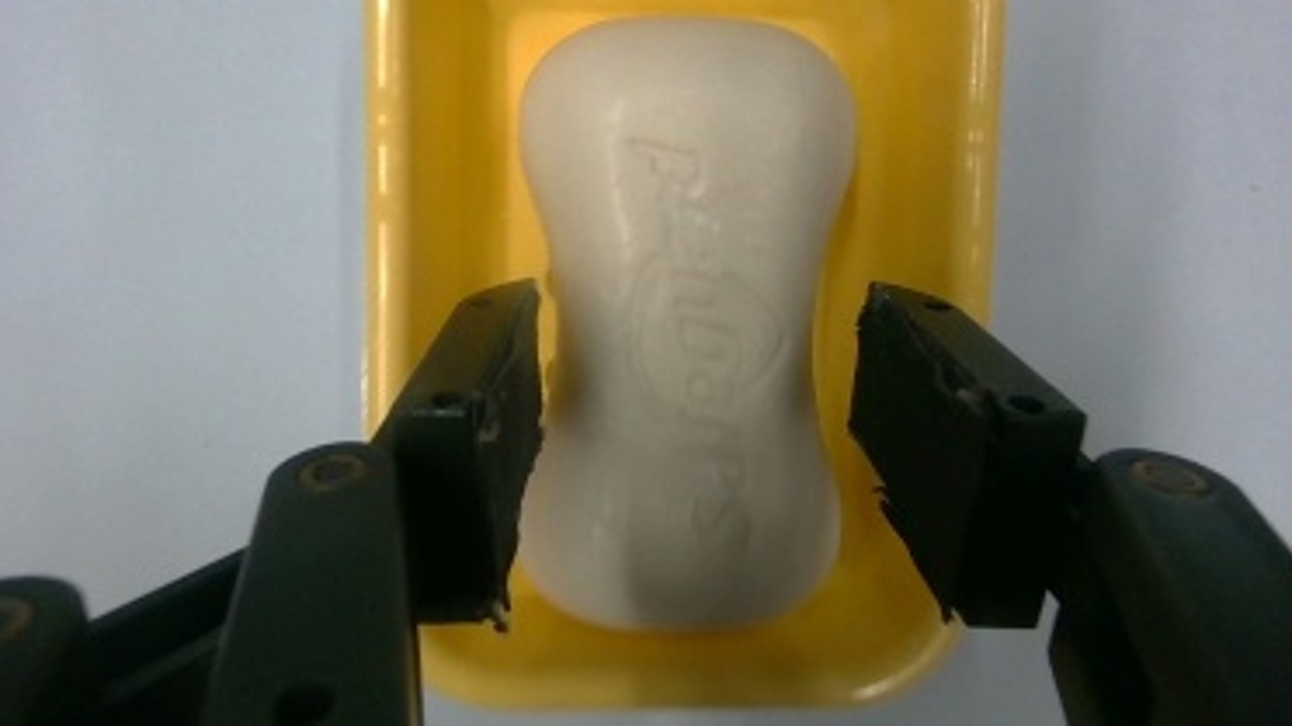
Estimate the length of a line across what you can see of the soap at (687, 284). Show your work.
True size ~ 7.3 cm
Edges: (687, 19), (687, 627)
Size in the image = 627 - 19 = 608 px
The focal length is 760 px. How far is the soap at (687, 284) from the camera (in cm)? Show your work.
Distance from the camera = focal length * true size / size in the image = 760 * 7.3 / 608 = 9.1 cm
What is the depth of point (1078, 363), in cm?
15.1
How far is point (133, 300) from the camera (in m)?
0.143
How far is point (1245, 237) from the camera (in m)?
0.151
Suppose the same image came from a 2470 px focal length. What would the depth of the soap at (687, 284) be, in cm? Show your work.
Distance from the camera = focal length * true size / size in the image = 2470 * 7.3 / 608 = 29.7 cm
